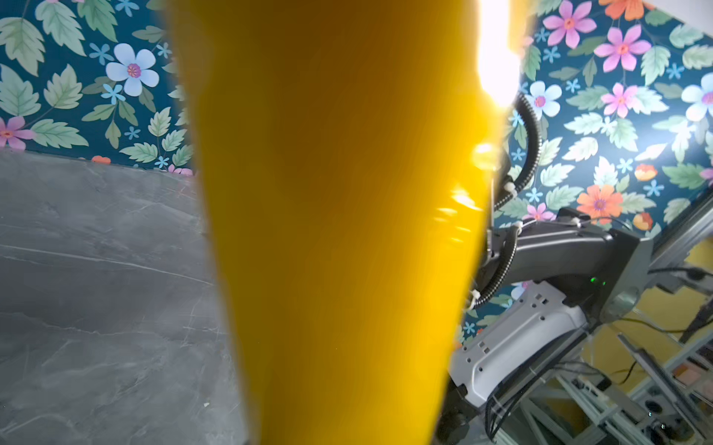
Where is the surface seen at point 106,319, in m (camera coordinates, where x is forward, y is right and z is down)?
(0.289, -0.274, 0.103)

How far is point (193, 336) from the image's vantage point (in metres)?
0.340

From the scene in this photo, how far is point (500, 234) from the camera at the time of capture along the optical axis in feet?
0.917

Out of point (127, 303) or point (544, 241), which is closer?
point (544, 241)

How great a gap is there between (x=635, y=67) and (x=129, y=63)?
104.1cm

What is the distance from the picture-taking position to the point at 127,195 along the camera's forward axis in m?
0.473

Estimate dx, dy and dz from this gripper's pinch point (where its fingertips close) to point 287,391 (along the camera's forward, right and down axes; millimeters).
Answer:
(1, -20, 9)

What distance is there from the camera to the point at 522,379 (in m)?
0.369

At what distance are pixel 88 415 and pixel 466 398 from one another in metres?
0.434

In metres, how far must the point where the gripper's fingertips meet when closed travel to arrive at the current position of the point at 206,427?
0.277

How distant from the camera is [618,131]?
22.10 inches

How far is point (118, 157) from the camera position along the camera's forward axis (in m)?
0.548

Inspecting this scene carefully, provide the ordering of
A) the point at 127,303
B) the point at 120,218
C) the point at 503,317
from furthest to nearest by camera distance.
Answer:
1. the point at 120,218
2. the point at 503,317
3. the point at 127,303

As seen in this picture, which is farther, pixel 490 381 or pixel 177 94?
pixel 177 94

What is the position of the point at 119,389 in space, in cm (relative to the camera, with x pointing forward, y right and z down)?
(24.8, -22.2, 15.4)

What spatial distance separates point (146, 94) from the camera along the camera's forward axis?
1.708 feet

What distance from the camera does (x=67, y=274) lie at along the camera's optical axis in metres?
0.299

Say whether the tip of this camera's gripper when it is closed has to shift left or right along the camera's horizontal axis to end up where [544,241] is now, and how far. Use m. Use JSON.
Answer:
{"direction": "right", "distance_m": 0.227}

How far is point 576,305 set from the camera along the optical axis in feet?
1.084

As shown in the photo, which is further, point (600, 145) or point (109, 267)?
point (600, 145)

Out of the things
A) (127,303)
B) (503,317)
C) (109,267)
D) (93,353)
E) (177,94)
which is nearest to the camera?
(93,353)

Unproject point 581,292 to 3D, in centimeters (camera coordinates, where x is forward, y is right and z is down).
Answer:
(32.8, 31.7, 8.4)

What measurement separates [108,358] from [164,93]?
514 millimetres

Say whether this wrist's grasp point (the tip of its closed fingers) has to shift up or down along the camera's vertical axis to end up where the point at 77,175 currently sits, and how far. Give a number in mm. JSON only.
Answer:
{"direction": "up", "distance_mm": 132}

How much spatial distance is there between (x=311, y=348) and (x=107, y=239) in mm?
440

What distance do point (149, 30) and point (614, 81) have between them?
0.970 m

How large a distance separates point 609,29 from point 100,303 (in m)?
1.042
